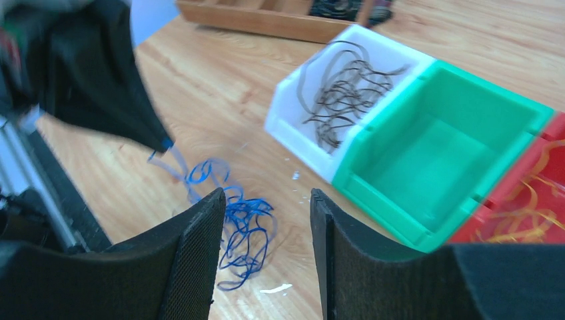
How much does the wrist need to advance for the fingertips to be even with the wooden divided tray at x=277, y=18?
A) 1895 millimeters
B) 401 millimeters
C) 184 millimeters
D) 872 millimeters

B)

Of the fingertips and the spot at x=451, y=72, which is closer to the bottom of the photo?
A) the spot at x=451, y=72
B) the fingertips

B)

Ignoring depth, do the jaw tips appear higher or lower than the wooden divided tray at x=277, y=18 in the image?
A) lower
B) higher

A)

